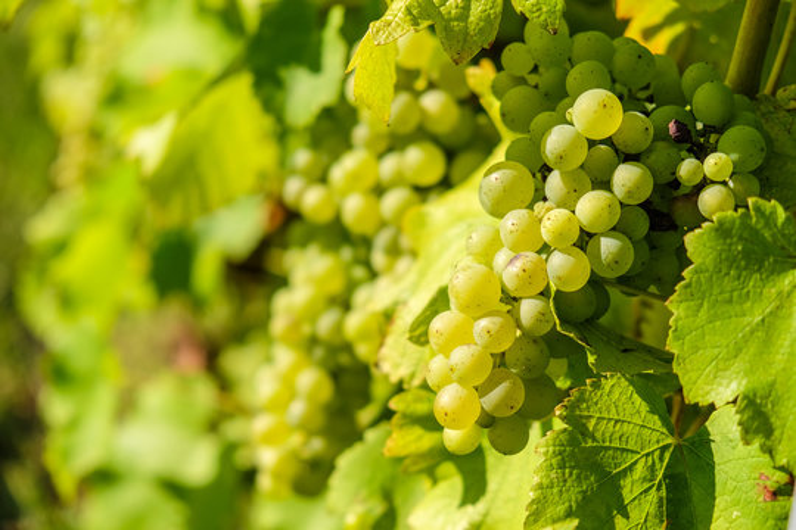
Looking at the single grape at column 597, row 114, how wide is it? In cm, please. Tell me briefly.

Something like 1.4 cm.

Report the depth value at the vine stem at column 634, row 290. In cm, please. Tell me briefly.

I'd estimate 34.7 cm.

Please work out how wide the green grape at column 506, row 189 is. In cm, please. Tell me briefly.

The green grape at column 506, row 189: about 1.7 cm.

I'd like to know which is nearer the camera: the single grape at column 597, row 114 or the green leaf at column 215, row 153. Tell me briefly.

The single grape is closest.

